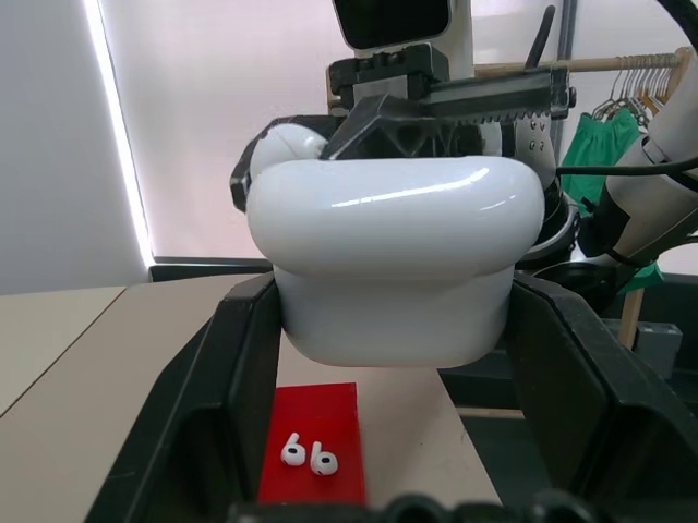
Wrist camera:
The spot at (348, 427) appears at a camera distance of 339 mm.
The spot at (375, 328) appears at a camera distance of 92 mm.
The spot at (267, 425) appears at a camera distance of 82 mm.
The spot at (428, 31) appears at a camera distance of 152 mm.
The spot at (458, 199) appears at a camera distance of 73 mm.
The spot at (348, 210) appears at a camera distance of 75 mm.
